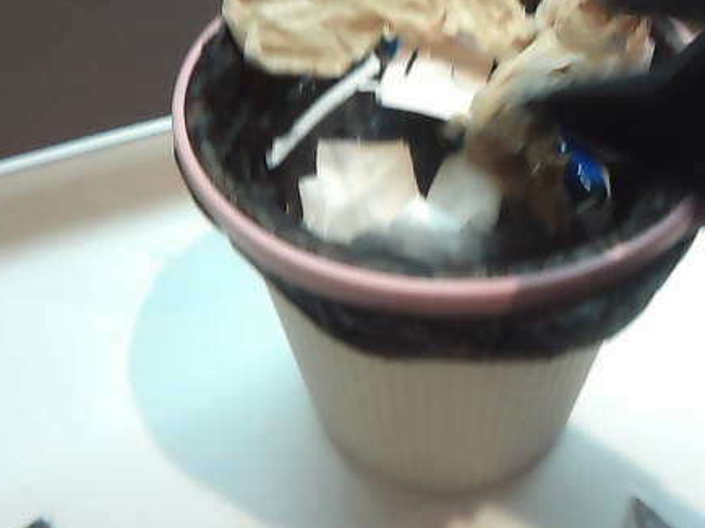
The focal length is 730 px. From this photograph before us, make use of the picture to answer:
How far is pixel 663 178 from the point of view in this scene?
211 mm

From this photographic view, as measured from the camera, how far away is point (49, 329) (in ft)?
1.952

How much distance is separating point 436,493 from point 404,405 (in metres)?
0.134

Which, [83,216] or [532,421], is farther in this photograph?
[83,216]

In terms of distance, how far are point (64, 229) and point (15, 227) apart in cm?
4.4

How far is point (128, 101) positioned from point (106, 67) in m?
0.040

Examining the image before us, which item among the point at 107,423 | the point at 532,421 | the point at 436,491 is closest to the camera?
the point at 532,421

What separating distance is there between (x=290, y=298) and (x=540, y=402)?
156 mm

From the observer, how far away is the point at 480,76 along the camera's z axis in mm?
354

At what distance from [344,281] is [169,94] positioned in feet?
1.571

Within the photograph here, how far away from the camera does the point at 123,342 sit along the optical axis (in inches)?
22.86

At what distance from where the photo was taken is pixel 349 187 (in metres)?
0.337

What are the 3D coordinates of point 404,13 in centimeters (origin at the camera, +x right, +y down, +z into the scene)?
(2.6, -12.4, 35.9)

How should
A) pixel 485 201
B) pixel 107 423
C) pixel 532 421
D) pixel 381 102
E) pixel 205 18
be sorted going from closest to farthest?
pixel 485 201
pixel 381 102
pixel 532 421
pixel 107 423
pixel 205 18

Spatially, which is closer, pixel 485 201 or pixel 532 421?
pixel 485 201

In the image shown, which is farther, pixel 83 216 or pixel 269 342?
pixel 83 216

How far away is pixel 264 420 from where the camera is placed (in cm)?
52.7

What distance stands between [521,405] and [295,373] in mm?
216

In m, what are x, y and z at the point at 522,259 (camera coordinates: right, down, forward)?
(0.065, -0.002, 0.277)

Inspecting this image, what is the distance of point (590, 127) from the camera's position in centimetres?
22.6

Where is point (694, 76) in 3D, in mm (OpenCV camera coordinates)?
(95, -52, 197)

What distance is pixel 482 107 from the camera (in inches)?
11.95

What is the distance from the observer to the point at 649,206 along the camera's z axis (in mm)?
285
